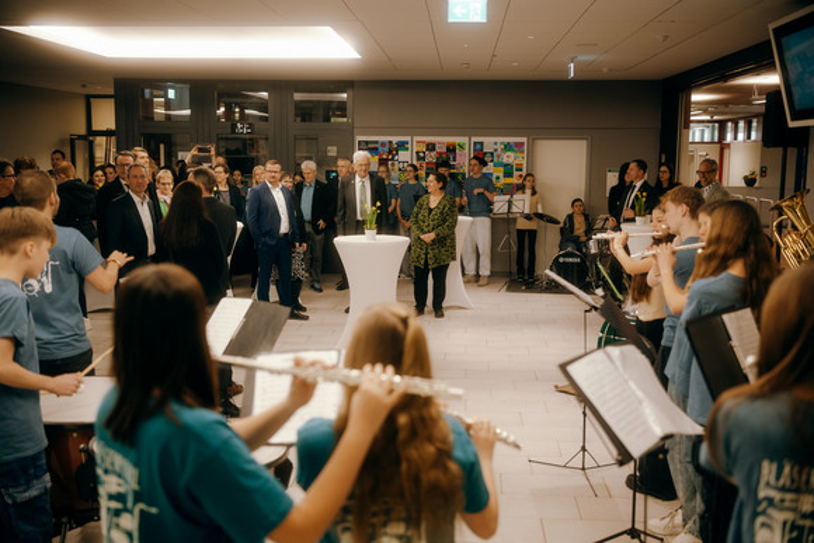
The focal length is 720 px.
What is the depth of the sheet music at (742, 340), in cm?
216.6
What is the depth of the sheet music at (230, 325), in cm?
267.6
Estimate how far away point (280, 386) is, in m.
2.01
